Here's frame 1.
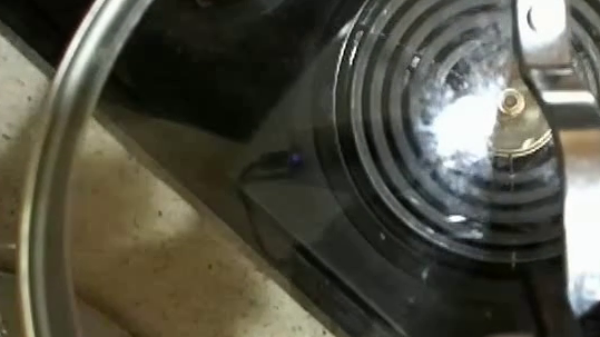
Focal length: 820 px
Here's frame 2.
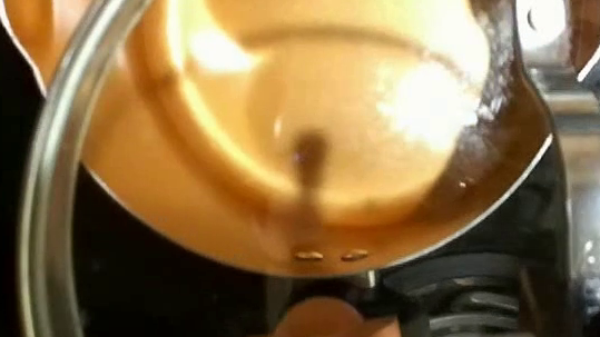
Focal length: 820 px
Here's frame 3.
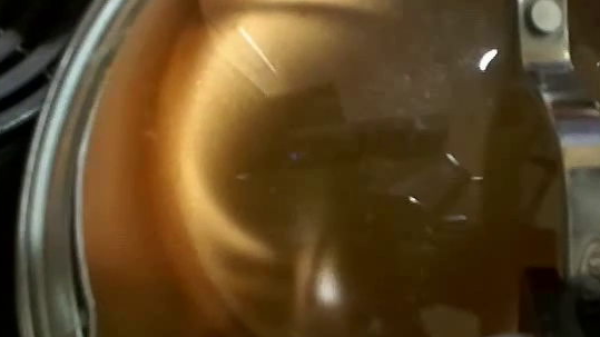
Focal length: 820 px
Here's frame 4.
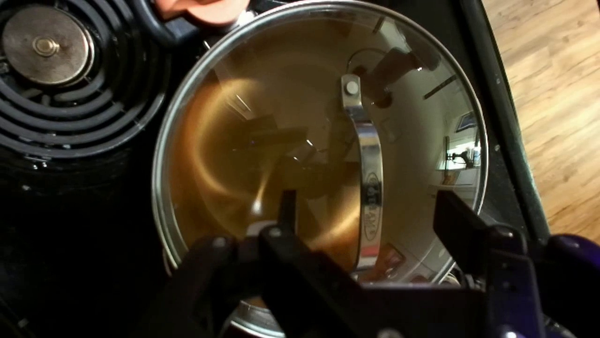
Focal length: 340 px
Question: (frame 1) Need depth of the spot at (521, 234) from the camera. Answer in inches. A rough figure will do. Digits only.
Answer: 19

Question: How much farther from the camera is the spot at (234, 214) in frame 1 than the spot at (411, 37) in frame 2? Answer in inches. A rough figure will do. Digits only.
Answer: 3

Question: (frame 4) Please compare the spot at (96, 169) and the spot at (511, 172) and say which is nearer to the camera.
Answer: spot at (96, 169)

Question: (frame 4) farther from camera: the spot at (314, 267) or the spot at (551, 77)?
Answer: spot at (551, 77)

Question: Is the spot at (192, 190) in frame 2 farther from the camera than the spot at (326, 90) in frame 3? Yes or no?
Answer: yes

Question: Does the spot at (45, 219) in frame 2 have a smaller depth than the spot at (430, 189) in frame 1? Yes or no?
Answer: yes

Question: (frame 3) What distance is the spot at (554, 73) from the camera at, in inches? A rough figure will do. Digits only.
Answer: 7

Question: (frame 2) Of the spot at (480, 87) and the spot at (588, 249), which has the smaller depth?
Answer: spot at (588, 249)

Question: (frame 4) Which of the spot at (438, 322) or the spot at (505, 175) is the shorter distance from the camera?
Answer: spot at (438, 322)

